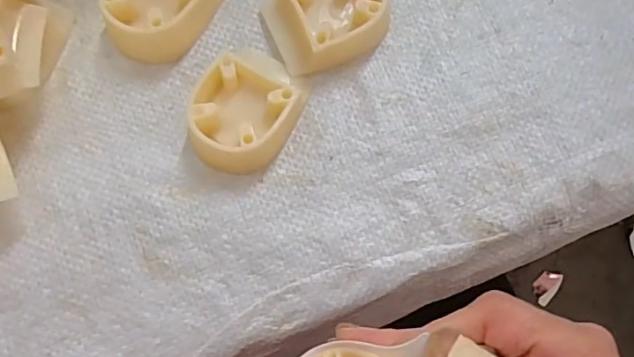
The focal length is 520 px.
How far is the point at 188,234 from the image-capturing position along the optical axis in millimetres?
256

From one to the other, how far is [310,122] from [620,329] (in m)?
0.90

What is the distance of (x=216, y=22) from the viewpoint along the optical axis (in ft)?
0.94

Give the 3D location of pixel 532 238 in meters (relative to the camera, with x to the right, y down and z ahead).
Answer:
(0.112, 0.032, 0.266)

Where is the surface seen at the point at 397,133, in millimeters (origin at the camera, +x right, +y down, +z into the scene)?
(41, -23, 268)

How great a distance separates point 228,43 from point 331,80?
2.27 inches

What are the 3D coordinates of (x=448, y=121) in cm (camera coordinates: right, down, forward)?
(6.8, -2.9, 26.9)

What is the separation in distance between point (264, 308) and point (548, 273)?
84.6cm

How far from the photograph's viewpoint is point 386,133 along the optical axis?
0.878ft

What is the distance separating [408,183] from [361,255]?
1.70 inches

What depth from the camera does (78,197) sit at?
26.3 centimetres

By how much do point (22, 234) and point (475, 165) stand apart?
0.23m

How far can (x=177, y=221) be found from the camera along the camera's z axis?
25.7 cm

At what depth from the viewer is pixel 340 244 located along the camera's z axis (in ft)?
0.83

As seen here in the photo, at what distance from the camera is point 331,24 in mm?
284

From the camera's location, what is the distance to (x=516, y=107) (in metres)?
0.27

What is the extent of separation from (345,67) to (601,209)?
6.06 inches

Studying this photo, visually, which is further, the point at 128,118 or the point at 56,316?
the point at 128,118

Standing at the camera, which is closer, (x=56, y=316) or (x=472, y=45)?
(x=56, y=316)

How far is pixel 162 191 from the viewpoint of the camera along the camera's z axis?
0.26 m
